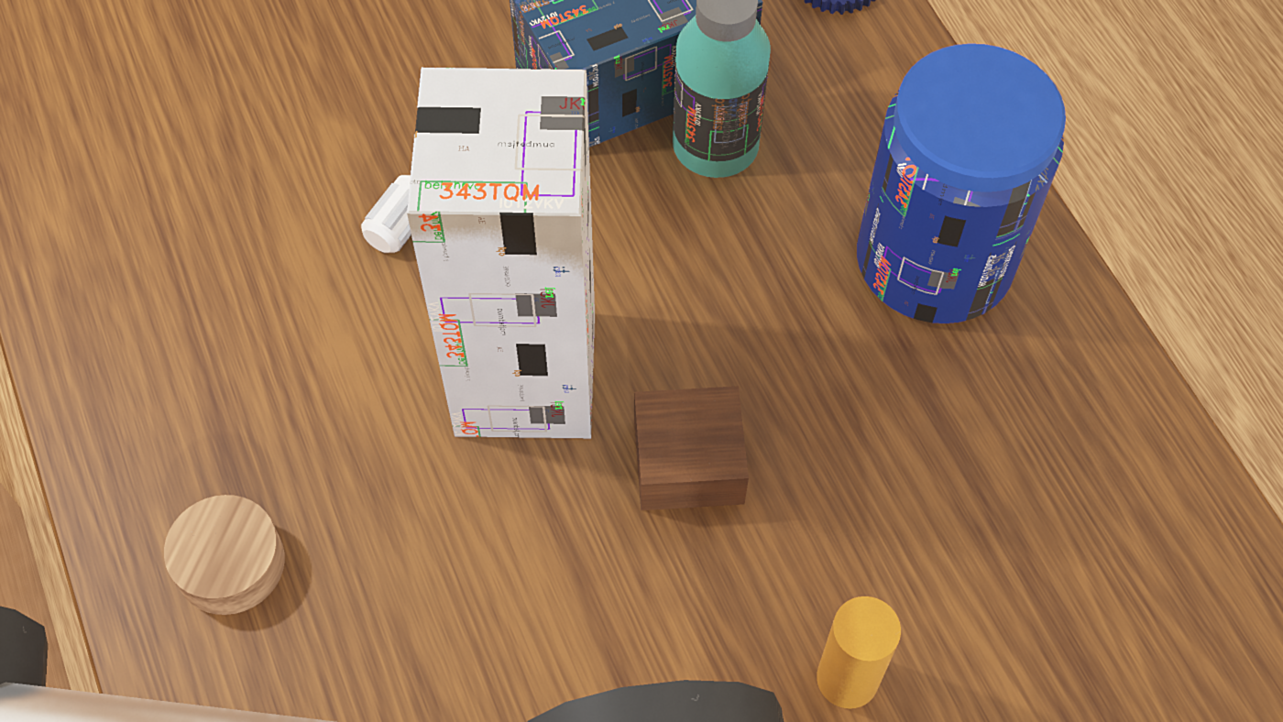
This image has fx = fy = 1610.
Q1. What is the true 3D distance from the cylinder seen at column 224, row 554 to the block seen at column 690, row 448, in inches? Format: JSON
A1. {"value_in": 8.8}

Q2. Give me the depth of the box seen at column 507, row 246. In inches, please. Format: JSON
A2. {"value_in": 25.5}

Q3. How far is the cylinder seen at column 224, row 554 from where the picture was taken, in inches? Format: JSON
A3. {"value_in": 29.4}

Q4. i need the depth for the spot at column 489, row 358
In inches, please. Format: JSON
A4. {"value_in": 28.8}

